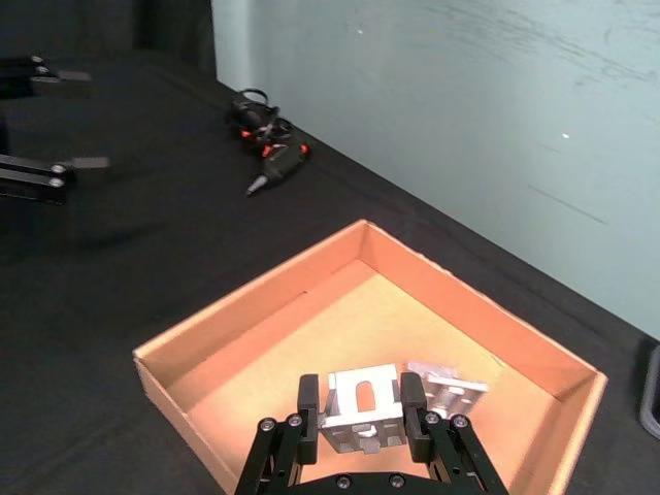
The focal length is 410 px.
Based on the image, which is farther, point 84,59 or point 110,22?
point 110,22

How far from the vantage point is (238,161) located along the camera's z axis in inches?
17.78

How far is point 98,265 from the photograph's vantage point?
307 millimetres

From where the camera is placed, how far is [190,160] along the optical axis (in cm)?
43.8

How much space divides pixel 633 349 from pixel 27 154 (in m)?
0.58

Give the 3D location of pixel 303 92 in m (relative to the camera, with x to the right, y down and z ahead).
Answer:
(-0.056, -0.346, 0.897)

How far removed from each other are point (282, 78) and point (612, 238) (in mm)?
726

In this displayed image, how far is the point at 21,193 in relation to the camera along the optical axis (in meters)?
0.23

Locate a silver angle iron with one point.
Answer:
(361, 409)

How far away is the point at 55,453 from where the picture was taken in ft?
0.68

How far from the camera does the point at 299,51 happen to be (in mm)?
856

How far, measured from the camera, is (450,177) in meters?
0.72

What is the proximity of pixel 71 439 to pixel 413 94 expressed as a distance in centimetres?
68.1

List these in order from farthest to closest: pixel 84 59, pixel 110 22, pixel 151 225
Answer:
pixel 110 22 > pixel 84 59 > pixel 151 225

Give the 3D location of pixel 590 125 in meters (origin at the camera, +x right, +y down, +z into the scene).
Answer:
(0.352, -0.166, 0.542)

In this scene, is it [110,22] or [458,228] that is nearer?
[458,228]

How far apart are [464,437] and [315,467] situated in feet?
0.40

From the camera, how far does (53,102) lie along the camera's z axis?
0.49 meters
